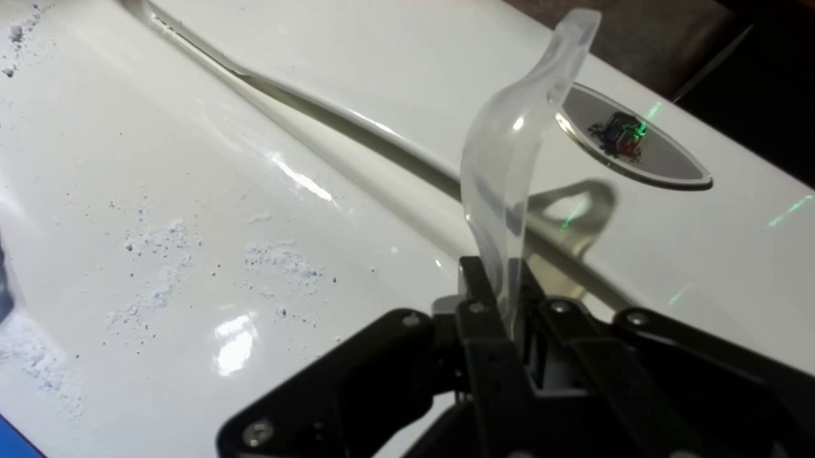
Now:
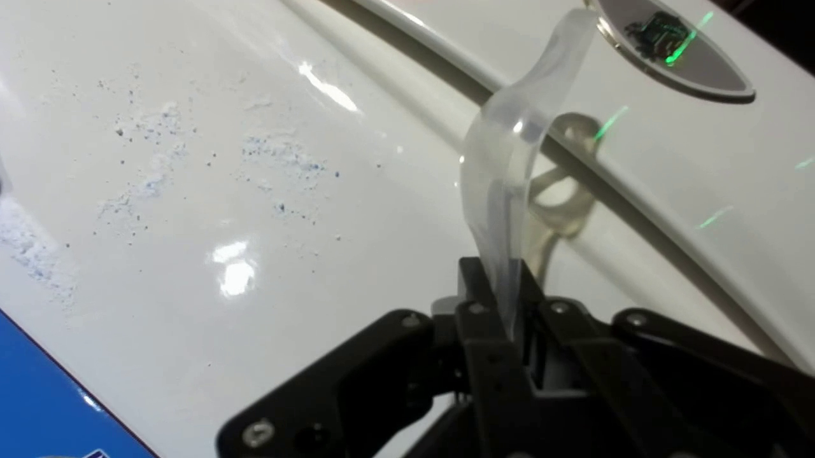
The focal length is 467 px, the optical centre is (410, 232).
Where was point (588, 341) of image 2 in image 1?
on the gripper
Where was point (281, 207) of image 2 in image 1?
[283, 312]
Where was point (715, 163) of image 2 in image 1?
[683, 248]
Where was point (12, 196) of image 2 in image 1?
[25, 311]
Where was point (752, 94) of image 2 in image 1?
[710, 181]
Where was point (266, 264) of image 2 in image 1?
[271, 366]
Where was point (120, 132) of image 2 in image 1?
[129, 247]
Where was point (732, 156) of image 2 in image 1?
[698, 240]
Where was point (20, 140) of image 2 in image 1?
[34, 257]
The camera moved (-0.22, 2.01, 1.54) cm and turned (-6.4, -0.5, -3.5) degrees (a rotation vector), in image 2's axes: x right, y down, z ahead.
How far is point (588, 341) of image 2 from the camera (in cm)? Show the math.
Same point in image 1: it moves with the camera, so can't triangulate
Depth ≈ 10.5 cm
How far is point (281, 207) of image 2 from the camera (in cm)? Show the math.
Same point in image 1: (283, 312)
Lens distortion: small
With the camera's turn undone = (283, 312) rotated by (6.4, 0.5, 3.5) degrees = (286, 251)
Parallax in y = 251 - 207 = 44 px
Pixels from centre = 251 - 232 = 19 px
Depth = (focal length · move down - pixels from centre · move ahead) / parallax = (467 · 2.01 - 19 · 1.54) / 44 = (938.67 - 29.26) / 44 = 909.41 / 44 = 20.7 cm
